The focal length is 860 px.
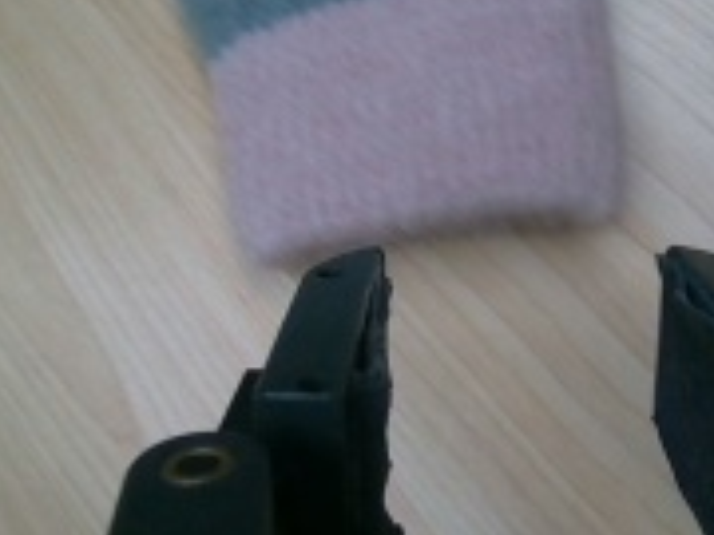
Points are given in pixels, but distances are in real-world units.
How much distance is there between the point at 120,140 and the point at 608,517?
135 mm

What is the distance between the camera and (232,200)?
18.0cm

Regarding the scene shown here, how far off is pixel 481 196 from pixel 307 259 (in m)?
0.040

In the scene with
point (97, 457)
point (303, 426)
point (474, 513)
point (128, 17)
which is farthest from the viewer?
point (128, 17)

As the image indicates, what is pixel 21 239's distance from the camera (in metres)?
0.206

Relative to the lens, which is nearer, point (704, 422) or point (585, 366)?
point (704, 422)

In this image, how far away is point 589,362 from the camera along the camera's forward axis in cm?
16.9

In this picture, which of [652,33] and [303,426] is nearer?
[303,426]

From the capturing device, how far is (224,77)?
189 millimetres

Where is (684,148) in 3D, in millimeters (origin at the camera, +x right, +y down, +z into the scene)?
(68, -25, 173)

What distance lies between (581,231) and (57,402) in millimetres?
119

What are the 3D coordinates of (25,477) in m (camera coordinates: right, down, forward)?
(-0.070, 0.045, 0.194)

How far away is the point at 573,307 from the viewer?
172mm

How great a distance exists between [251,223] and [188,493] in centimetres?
11.2

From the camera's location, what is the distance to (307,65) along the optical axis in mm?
185

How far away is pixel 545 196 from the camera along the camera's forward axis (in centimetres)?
17.2

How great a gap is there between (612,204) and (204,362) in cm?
9.3

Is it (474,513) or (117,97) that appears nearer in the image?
(474,513)

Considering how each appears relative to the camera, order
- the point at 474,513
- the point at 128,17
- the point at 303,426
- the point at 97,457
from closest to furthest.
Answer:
the point at 303,426 → the point at 474,513 → the point at 97,457 → the point at 128,17

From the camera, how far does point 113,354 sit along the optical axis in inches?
7.64

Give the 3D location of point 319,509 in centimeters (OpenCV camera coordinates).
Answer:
(-0.3, 2.1, 7.7)

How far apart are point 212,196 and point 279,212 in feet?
0.086

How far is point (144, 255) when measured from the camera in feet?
0.646
